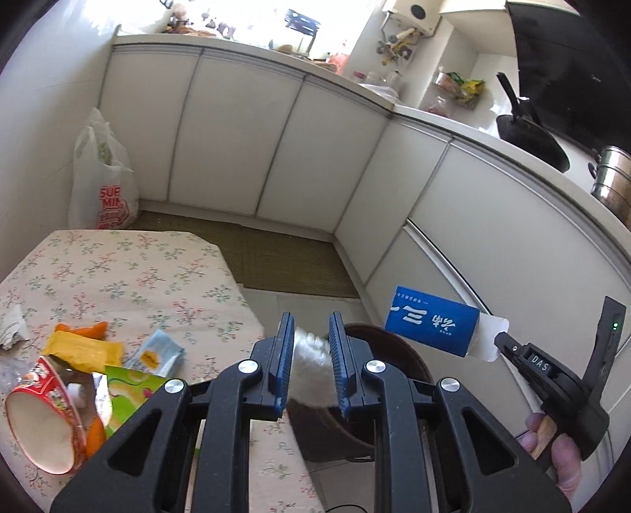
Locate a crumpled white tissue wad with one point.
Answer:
(310, 369)

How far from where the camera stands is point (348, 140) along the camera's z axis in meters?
0.935

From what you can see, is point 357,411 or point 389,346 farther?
point 389,346

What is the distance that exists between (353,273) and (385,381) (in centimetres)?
104.6

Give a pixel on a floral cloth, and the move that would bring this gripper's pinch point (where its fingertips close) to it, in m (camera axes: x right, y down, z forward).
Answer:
(130,272), offset (-0.345, -0.012, 0.242)

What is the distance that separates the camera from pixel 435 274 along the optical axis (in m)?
0.634

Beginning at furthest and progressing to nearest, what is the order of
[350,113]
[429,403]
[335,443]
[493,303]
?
[350,113]
[493,303]
[335,443]
[429,403]

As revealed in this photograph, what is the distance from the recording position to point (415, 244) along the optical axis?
2.379ft

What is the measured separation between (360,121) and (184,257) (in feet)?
2.815

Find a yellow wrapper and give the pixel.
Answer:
[81,351]

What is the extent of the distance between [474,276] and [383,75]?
1367 millimetres

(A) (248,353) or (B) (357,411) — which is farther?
(A) (248,353)

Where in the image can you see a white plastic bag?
[105, 186]

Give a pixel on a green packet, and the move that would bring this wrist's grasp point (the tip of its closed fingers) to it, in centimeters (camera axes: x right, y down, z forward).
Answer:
(126, 391), offset (-20.8, 11.2, 5.5)

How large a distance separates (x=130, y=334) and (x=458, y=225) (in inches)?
30.46

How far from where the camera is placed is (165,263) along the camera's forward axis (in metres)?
0.432

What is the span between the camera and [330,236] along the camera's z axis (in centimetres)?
126.9

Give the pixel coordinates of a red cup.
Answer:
[43, 418]

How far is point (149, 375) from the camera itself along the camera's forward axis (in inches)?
8.63

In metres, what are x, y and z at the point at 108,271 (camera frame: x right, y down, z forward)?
(-0.389, 0.020, 0.348)

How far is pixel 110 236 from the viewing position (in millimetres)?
412

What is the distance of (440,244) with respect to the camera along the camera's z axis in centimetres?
63.0

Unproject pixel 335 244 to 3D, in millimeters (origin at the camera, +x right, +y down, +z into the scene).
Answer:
(128, -90, 1287)
